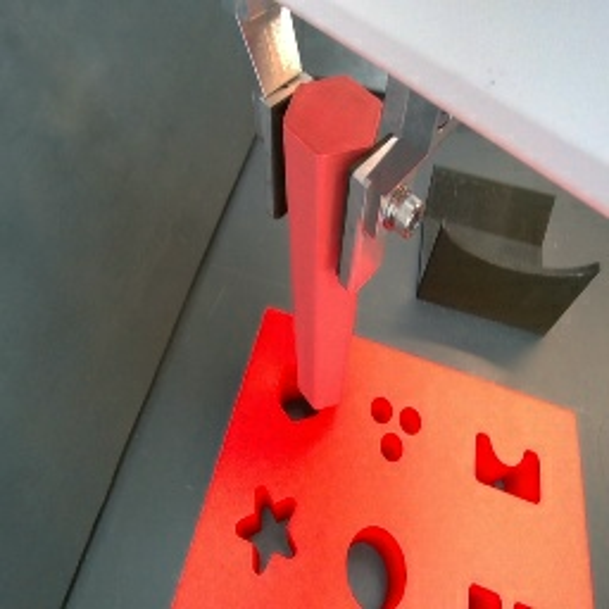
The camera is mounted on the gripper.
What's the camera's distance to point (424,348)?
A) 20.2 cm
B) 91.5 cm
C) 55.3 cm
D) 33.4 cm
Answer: D)
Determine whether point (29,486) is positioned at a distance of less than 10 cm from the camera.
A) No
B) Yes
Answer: A)
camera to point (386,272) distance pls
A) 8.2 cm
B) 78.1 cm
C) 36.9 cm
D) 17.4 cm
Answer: C)
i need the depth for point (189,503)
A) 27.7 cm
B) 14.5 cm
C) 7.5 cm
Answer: A)
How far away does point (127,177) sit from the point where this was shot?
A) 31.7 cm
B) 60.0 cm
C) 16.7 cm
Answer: A)
